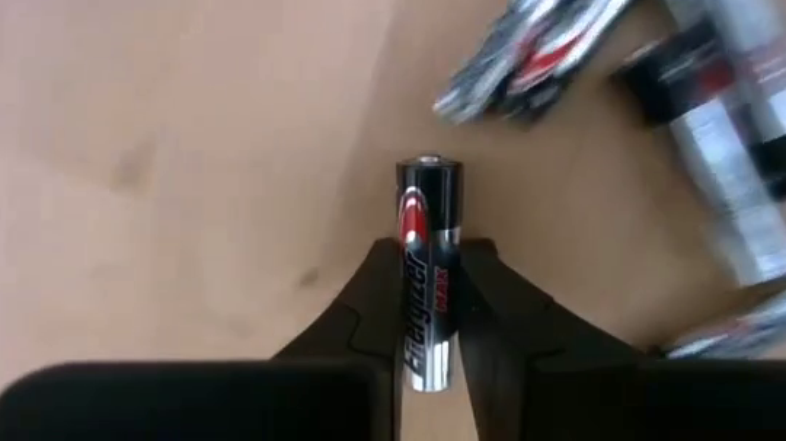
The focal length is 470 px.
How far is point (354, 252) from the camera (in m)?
0.101
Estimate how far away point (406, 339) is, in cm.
9.6
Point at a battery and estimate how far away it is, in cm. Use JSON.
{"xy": [427, 173], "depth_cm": 8.9}
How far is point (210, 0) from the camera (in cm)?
9.4
